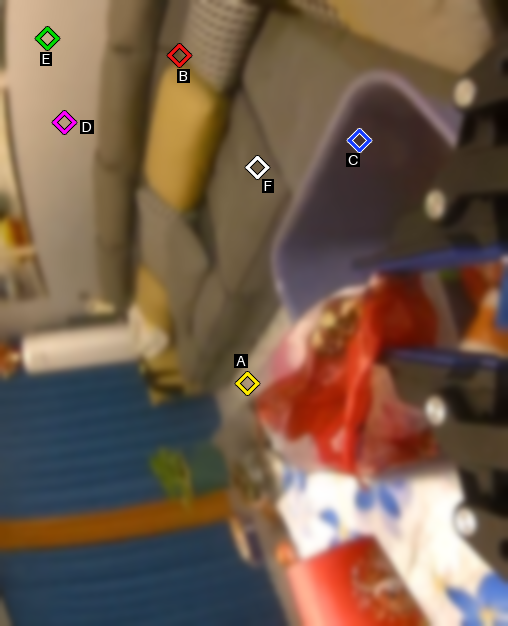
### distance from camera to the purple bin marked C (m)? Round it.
About 0.2 m

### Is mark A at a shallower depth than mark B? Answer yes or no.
No

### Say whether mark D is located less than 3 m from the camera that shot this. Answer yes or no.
Yes

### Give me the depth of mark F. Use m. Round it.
About 1.1 m

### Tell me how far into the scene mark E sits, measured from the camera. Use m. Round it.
About 1.1 m

